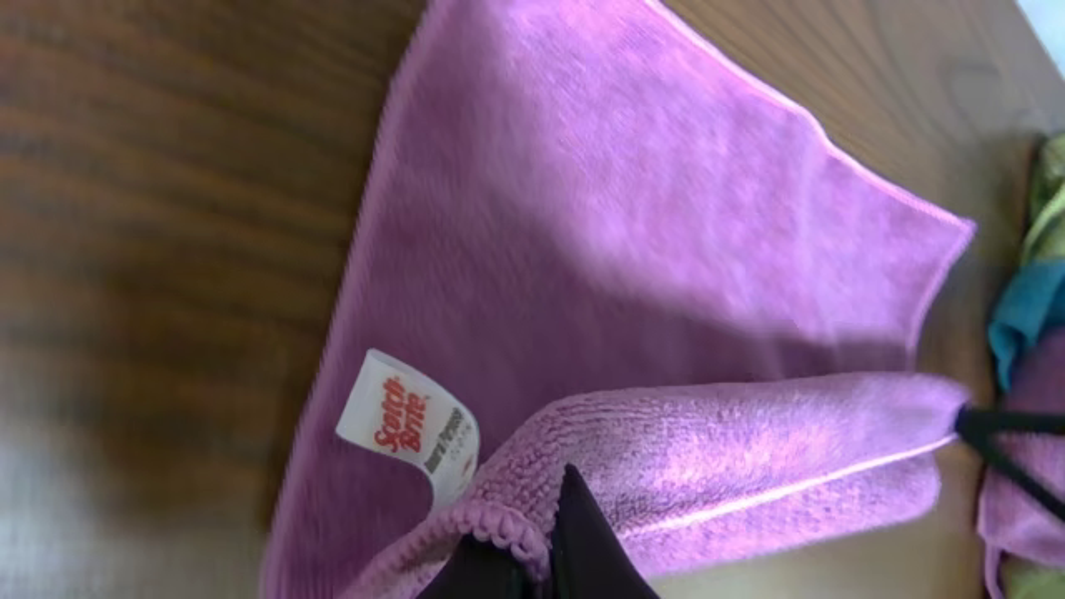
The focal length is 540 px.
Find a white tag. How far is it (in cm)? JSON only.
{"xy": [405, 418], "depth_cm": 13.6}
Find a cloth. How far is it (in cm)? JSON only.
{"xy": [629, 235], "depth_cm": 18.2}
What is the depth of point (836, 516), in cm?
24.0
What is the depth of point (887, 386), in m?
0.235
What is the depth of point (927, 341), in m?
0.338
